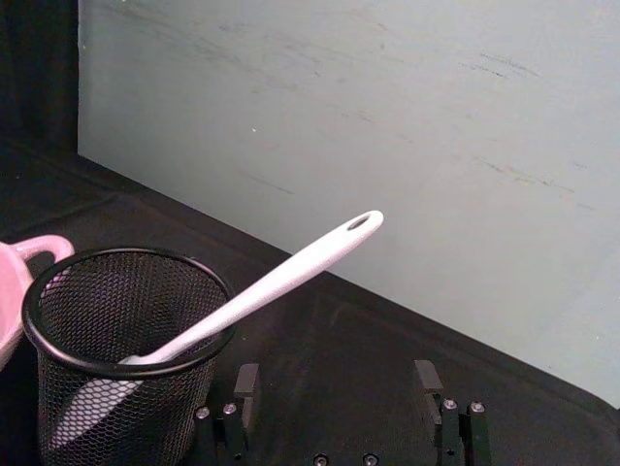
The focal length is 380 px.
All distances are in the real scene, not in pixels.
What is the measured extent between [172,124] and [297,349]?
62.5 centimetres

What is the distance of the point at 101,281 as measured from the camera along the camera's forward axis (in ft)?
0.657

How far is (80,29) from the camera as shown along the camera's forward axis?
0.773 m

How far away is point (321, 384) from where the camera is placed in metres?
0.305

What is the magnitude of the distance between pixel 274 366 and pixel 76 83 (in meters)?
0.795

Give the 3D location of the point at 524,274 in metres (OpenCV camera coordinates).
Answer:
(0.384, 0.074, 0.679)

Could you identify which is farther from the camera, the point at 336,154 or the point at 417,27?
the point at 336,154

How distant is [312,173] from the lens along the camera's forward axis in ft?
2.404

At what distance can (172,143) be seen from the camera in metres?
0.805

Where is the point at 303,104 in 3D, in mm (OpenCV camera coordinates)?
(-12, -234, 693)

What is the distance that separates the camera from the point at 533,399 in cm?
35.6

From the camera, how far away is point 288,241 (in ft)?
2.631

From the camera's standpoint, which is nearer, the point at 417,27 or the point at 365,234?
the point at 365,234

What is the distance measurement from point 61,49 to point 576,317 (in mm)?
1100

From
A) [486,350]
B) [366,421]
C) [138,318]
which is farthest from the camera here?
[486,350]

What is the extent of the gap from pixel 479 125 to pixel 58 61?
808mm

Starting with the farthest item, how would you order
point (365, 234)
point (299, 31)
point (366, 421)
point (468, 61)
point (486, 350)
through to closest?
point (299, 31), point (468, 61), point (486, 350), point (366, 421), point (365, 234)

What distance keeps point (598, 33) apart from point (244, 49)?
1.802ft

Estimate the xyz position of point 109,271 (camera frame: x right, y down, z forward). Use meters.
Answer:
(-0.107, 0.020, 0.202)

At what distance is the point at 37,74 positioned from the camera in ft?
2.492

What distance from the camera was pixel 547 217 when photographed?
635 millimetres

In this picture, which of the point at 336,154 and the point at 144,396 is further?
the point at 336,154

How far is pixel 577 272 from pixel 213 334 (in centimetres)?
69.3
